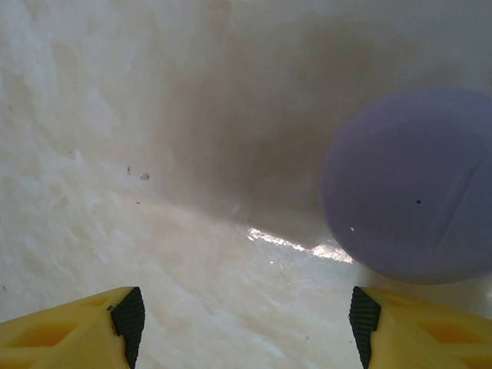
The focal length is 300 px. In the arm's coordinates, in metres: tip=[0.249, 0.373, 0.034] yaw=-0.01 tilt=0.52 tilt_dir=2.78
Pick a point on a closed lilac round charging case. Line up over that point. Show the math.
Closed lilac round charging case: pixel (411, 185)
Going straight down, the gripper lands at: (277, 267)
Gap right in the image ≈ 0.040 m
Gap up in the image ≈ 0.036 m
Image right, in the arm's axes = (cos(yaw), sin(yaw)) = (cos(-0.01), sin(-0.01)) = (1.000, -0.010)
Image up, in the arm's axes = (-sin(yaw), cos(yaw)) = (0.010, 1.000)
Move = gap right * image right + gap up * image up = 0.040 * (1.000, -0.010) + 0.036 * (0.010, 1.000) = (0.040, 0.036) m
Goal = tip + move = (0.249, 0.373) + (0.040, 0.036) = (0.289, 0.409) m
Length of the move = sqrt(0.040^2 + 0.036^2) = 0.054 m
Lined up already (within 0.02 m)? 0.054 >= 0.02, so no
